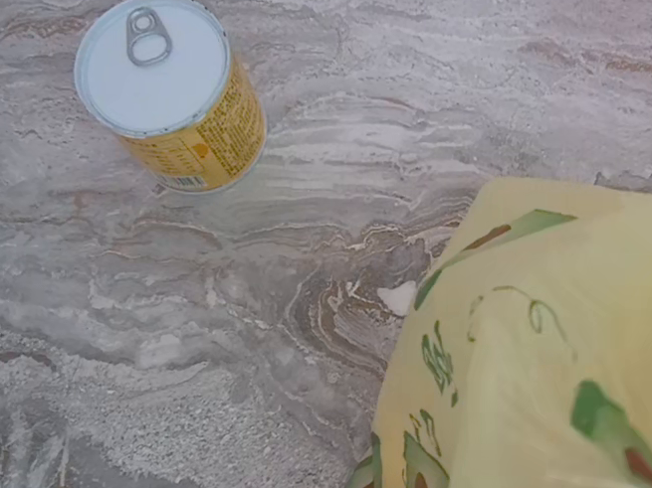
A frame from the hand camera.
- What's the distance to point (140, 307) from the camera position? No need to be exact. Reply in plain English.
- The camera is 40cm from point (140, 307).
- Tell me if point (517, 23) is farther away than point (367, 470).
- Yes
- Depth ordering question: point (340, 301) in front of point (386, 1) relative to the camera?
- Yes
- If I'm looking through this camera, how far away is point (560, 81)? No need to be exact. Reply in plain English.
- Maybe 39cm.
